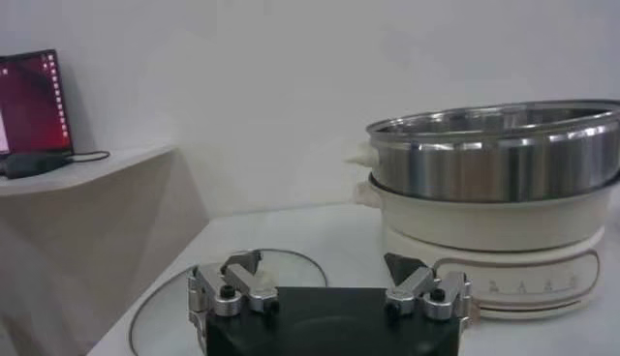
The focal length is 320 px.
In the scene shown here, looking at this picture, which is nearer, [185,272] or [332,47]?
[185,272]

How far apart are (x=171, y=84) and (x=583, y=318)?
2.817 ft

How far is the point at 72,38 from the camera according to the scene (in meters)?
0.760

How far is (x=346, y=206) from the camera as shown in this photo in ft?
2.527

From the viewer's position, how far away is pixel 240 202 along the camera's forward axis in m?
0.834

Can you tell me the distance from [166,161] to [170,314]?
0.458m

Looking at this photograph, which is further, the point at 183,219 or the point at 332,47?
the point at 183,219

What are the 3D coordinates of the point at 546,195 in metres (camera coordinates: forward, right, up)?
(0.303, 0.226, -0.016)

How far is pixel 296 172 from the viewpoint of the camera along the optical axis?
80.3 cm

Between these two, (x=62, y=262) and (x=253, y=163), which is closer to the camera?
(x=253, y=163)

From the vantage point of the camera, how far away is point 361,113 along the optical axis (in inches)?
29.65

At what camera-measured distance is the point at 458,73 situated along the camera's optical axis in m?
0.707

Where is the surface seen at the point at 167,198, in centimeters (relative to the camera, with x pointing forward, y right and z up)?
(84.7, -38.5, -5.2)

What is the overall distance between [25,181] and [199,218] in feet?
1.299

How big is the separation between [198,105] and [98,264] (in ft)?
1.845

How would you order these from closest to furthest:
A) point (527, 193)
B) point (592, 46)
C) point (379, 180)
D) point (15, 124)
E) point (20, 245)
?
point (527, 193), point (379, 180), point (592, 46), point (15, 124), point (20, 245)

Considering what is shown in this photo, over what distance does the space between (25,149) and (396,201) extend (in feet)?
2.991

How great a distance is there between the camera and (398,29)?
69.9 cm

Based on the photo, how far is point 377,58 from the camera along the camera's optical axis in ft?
2.360

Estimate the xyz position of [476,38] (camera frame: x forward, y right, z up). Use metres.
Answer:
(0.683, 0.356, 0.305)

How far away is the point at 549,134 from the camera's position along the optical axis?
0.957 feet

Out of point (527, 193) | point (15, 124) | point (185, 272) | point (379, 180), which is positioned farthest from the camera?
point (15, 124)

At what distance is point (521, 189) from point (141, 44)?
0.822 metres
